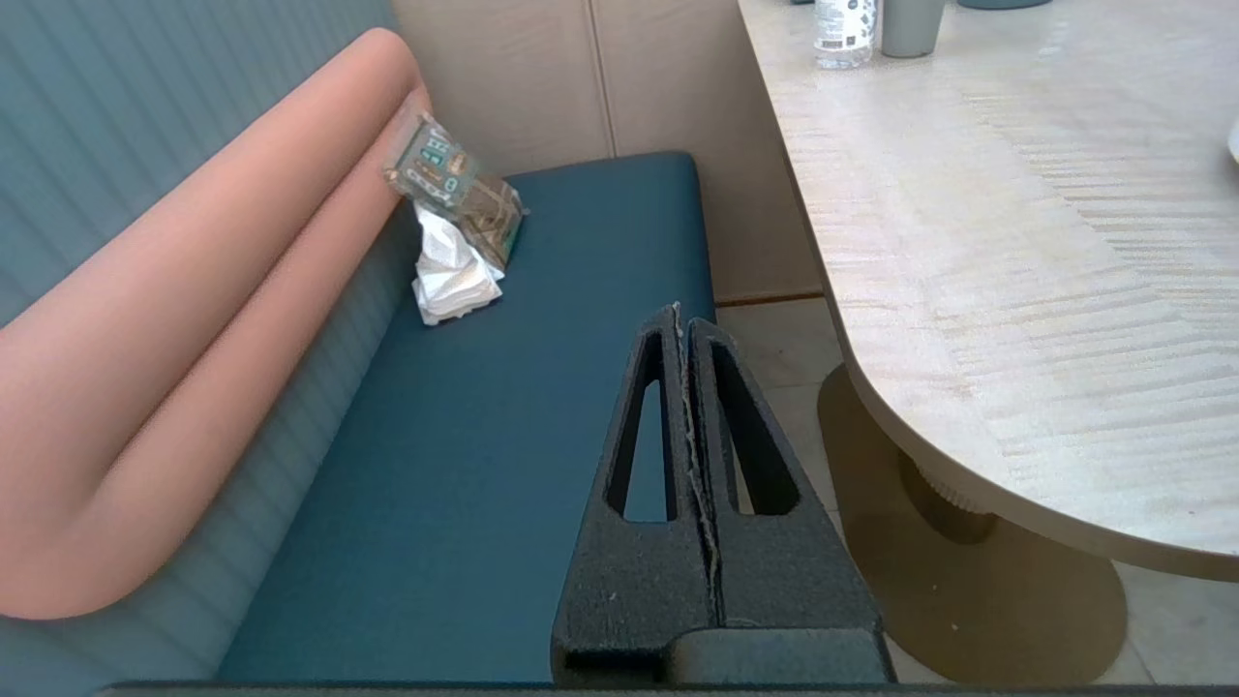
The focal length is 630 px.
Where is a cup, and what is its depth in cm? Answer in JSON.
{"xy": [914, 45], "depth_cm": 74.7}
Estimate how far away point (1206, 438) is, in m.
0.303
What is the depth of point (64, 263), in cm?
53.1
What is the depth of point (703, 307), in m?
0.998
